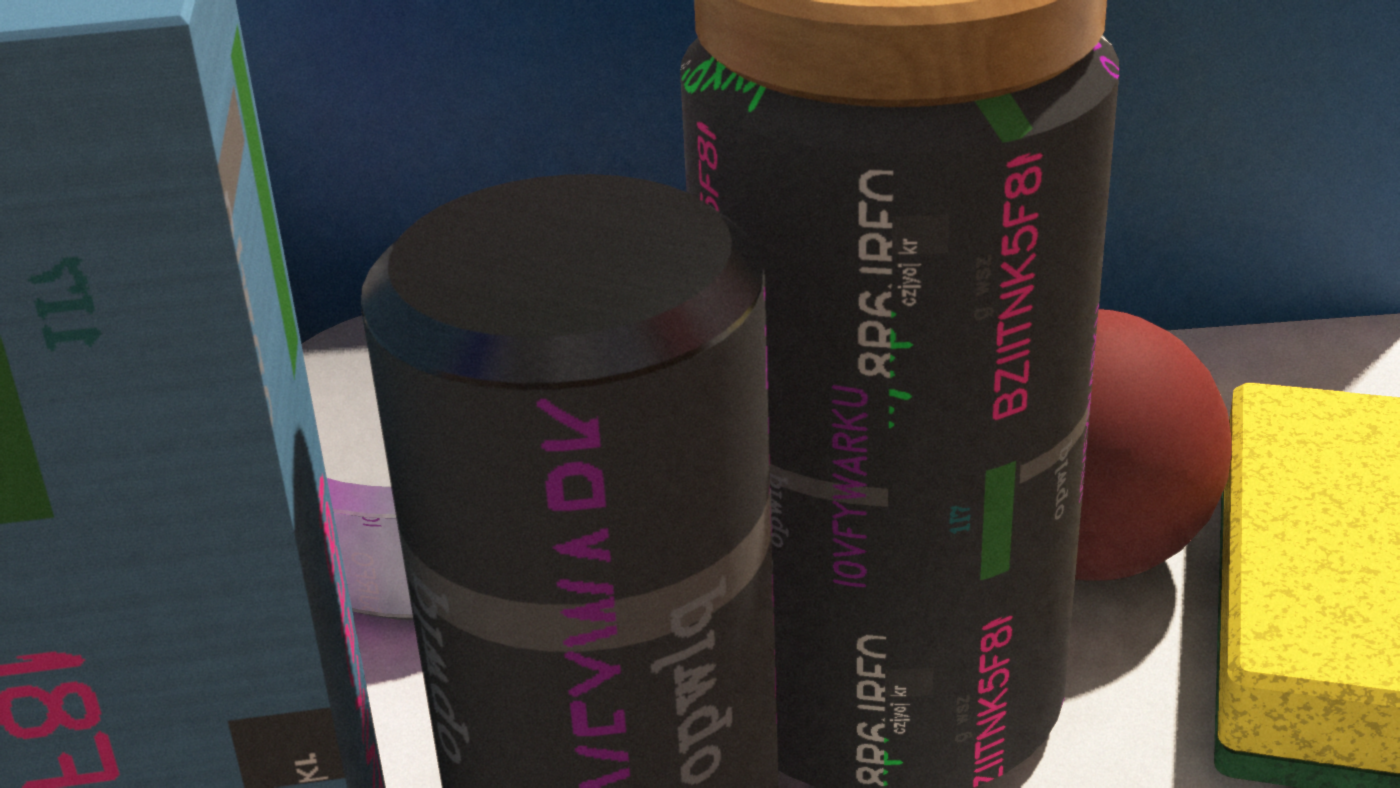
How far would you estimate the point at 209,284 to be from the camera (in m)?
0.204

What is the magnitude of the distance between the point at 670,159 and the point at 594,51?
3.3cm

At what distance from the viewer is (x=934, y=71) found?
251 mm

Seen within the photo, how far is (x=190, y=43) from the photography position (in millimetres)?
189

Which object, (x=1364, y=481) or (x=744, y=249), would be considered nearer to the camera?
(x=744, y=249)

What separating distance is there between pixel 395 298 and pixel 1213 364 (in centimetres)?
28.3

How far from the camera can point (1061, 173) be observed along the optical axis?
265 millimetres

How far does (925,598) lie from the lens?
0.298 metres

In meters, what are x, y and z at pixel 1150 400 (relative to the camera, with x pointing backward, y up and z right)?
(-0.350, -0.001, 0.088)

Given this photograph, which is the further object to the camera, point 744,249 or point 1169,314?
point 1169,314

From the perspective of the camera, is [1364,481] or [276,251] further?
[1364,481]

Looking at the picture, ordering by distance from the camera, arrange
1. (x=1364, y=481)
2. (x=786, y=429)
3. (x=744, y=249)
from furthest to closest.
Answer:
(x=1364, y=481)
(x=786, y=429)
(x=744, y=249)

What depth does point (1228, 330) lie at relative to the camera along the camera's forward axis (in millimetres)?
467

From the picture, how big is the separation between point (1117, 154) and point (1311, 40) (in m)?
0.052

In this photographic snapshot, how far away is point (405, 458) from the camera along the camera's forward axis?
0.232 metres

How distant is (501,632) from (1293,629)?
6.44 inches

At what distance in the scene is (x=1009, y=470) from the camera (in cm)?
28.9

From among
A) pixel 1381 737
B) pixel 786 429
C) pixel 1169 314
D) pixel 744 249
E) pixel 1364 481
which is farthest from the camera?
pixel 1169 314

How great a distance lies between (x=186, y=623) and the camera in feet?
0.751

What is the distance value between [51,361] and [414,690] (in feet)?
0.556

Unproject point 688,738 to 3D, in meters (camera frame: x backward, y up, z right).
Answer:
(-0.250, -0.048, -0.002)

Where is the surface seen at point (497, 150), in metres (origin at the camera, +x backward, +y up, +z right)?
(-0.428, 0.058, -0.048)

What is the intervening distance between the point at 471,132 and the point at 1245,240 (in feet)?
0.646
